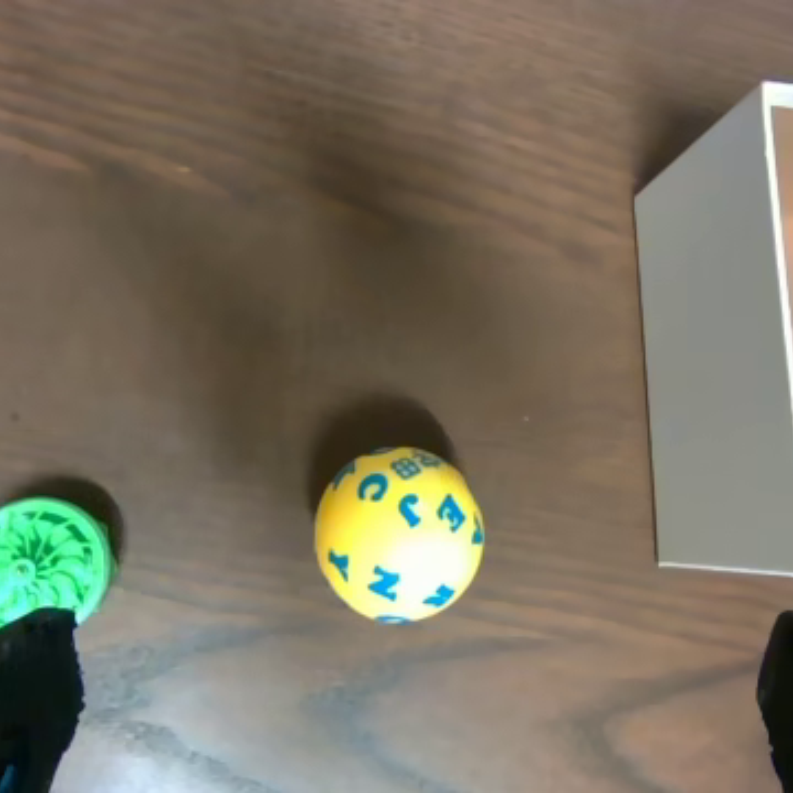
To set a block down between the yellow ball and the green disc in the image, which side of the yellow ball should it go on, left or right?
Left.
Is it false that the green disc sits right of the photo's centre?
Yes.
